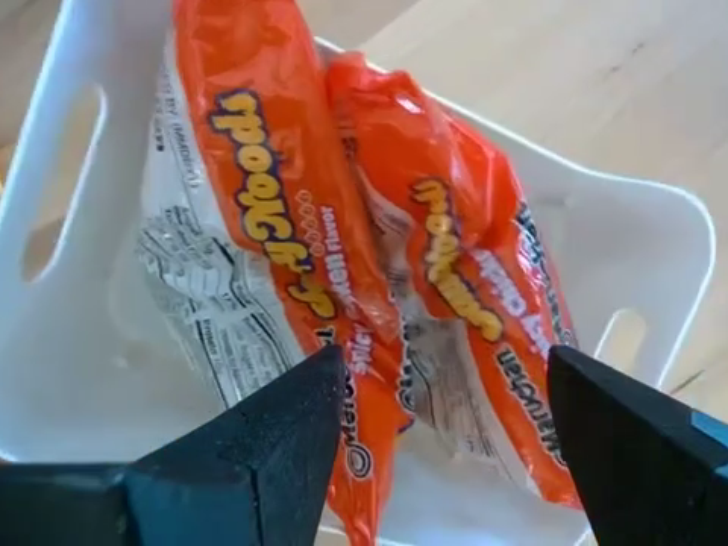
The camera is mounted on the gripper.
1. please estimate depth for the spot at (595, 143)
The distance between the lens and the spot at (595, 143) is 22.3cm.
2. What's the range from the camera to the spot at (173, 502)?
The range from the camera to the spot at (173, 502) is 4.3cm.
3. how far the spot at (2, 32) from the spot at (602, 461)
The 3D distance between the spot at (2, 32) and the spot at (602, 461) comes to 22.4cm.
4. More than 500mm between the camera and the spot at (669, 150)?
No
